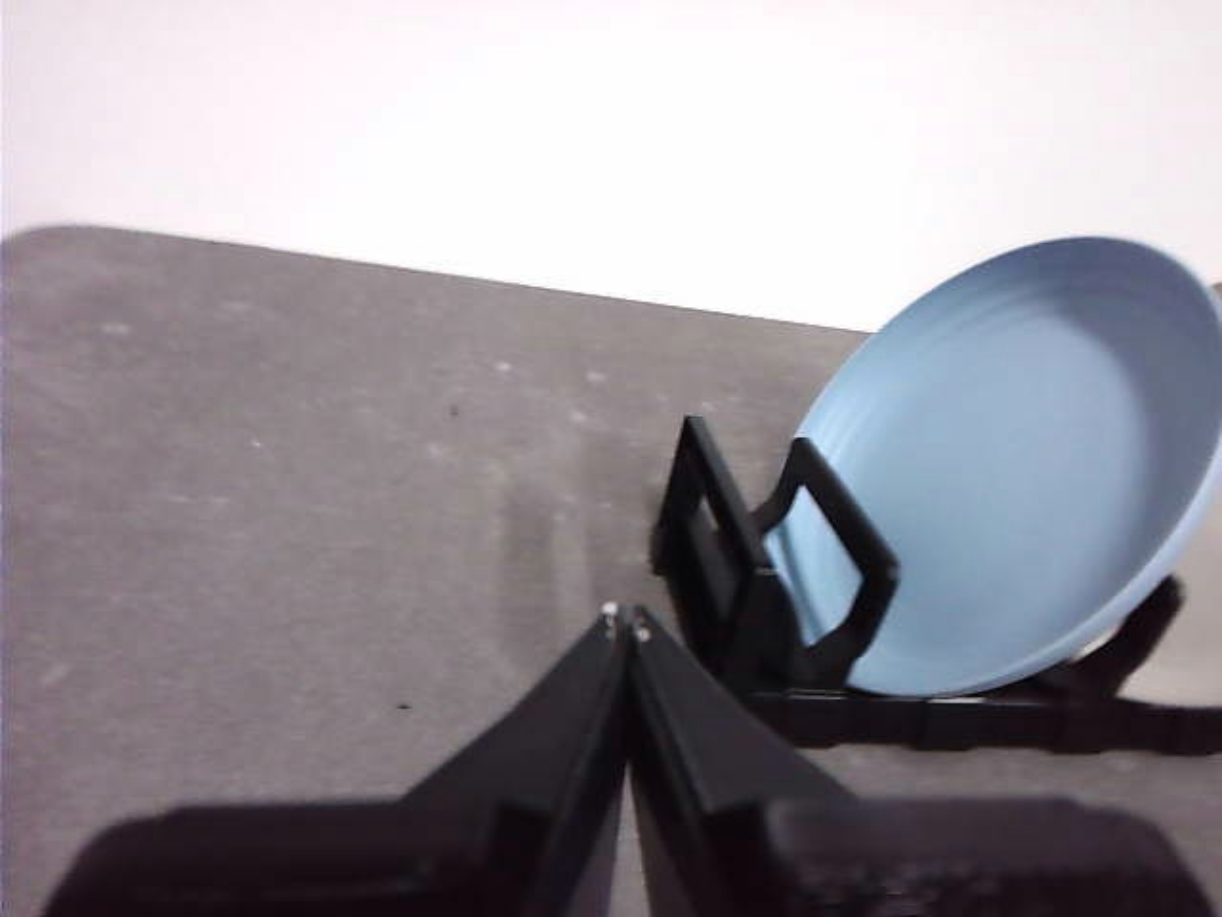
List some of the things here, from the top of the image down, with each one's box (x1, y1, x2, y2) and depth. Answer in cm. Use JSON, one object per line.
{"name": "light blue plate", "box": [768, 239, 1222, 695], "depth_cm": 35.0}
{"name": "black dish rack", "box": [651, 416, 1222, 755], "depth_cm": 30.1}

